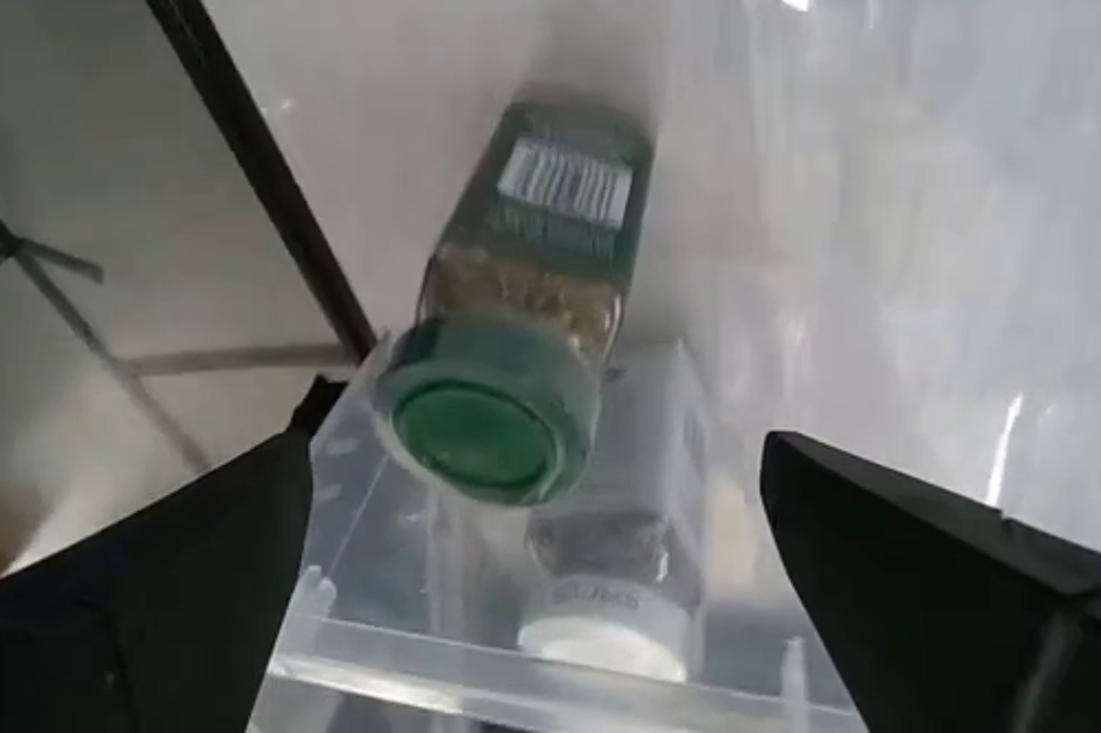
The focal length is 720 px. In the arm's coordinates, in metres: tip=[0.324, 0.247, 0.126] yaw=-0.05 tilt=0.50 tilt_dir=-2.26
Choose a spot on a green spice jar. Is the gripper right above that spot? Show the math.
Green spice jar: pixel (489, 381)
Spot straight below the gripper: (637, 167)
Gap right in the image: about -0.015 m
Gap up in the image: about -0.011 m
Image right, in the arm's axes = (cos(yaw), sin(yaw)) = (cos(-0.05), sin(-0.05)) = (0.999, -0.050)
Image up, in the arm's axes = (-sin(yaw), cos(yaw)) = (0.050, 0.999)
Move = gap right * image right + gap up * image up = -0.015 * (0.999, -0.050) + (-0.011) * (0.050, 0.999) = (-0.016, -0.010) m
Goal = tip + move = (0.324, 0.247) + (-0.016, -0.010) = (0.308, 0.237) m
Length of the move = sqrt((-0.016)^2 + (-0.010)^2) = 0.019 m
Lined up (within 0.02 m)? 0.019 < 0.02, so yes
